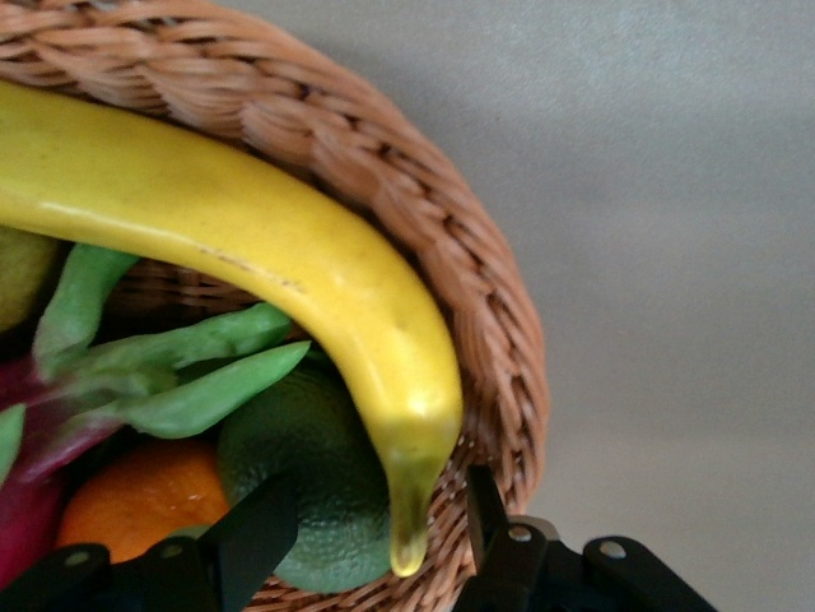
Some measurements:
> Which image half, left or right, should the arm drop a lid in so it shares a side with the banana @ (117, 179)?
Left
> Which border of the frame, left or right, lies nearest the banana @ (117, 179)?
Left
